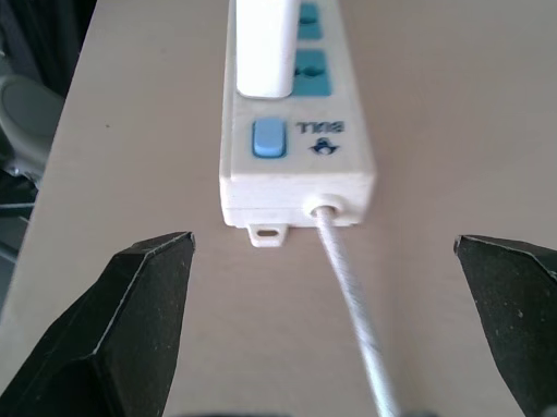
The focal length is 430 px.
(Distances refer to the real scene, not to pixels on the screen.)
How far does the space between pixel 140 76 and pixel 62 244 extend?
11.0cm

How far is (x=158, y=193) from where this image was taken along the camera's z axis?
195 mm

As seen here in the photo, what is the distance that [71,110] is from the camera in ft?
0.74

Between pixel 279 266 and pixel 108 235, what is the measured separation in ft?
0.24

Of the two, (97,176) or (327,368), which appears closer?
(327,368)

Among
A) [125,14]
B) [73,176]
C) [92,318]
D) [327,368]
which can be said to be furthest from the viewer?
[125,14]

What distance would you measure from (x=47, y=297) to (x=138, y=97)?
11.6 centimetres

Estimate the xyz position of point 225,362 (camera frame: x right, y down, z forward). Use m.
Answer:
(-0.019, 0.054, 0.153)

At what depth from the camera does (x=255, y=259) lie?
0.583 feet

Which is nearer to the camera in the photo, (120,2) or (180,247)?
(180,247)

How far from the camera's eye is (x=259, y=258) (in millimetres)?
178

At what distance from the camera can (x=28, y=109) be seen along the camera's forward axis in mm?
427

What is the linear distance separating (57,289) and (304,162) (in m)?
0.11

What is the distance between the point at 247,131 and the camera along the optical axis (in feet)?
0.56

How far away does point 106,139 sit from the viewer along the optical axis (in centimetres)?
21.4

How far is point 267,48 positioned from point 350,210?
2.78 inches

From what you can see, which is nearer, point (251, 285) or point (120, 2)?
point (251, 285)

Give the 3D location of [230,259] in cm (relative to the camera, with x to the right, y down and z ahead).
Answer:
(-1.9, 2.1, 17.7)

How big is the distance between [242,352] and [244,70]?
0.11 metres

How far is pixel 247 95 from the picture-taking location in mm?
181

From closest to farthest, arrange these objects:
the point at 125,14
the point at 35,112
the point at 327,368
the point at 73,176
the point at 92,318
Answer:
the point at 92,318 → the point at 327,368 → the point at 73,176 → the point at 125,14 → the point at 35,112

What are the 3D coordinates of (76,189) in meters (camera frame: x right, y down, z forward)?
(-0.090, -0.008, 0.195)

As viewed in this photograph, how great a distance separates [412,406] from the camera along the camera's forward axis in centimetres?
14.4
